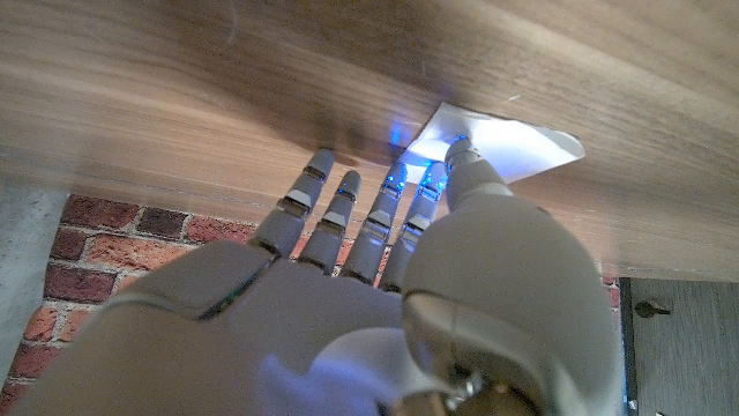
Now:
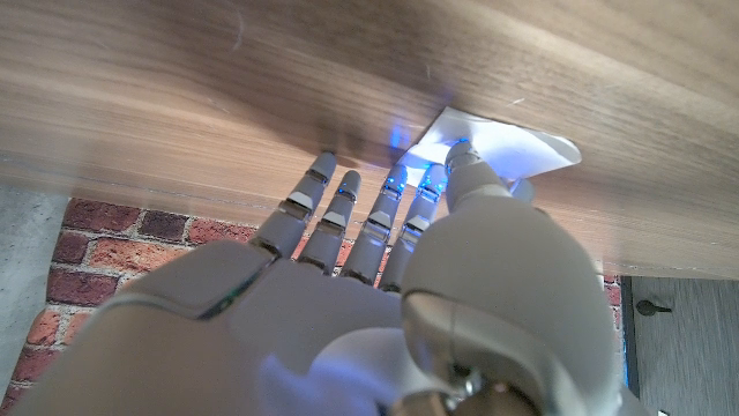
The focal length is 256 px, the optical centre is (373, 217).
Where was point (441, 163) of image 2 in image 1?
[441, 161]
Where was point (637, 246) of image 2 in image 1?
[636, 247]
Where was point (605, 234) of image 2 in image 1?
[603, 234]
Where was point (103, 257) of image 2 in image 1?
[101, 253]
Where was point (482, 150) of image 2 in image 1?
[481, 148]
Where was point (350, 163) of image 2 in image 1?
[348, 161]
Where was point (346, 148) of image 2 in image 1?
[344, 145]
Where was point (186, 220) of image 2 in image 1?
[184, 217]
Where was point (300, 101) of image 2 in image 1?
[296, 96]
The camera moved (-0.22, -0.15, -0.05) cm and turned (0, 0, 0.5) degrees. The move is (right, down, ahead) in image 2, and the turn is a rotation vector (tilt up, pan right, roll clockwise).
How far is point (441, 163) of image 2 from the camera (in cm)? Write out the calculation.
In image 1: (441, 161)
Lens distortion: small
Without the rotation = (441, 161) rotated by (0, 0, -0.5) degrees = (441, 160)
Shift in y = 160 - 163 = -3 px, too small to triangulate
Depth ~ 15.4 cm
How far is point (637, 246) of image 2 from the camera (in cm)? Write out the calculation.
In image 1: (636, 247)
Lens distortion: small
Without the rotation = (636, 247) rotated by (0, 0, -0.5) degrees = (636, 245)
Shift in x = 636 - 637 = -1 px, too small to triangulate
Depth ~ 34.1 cm
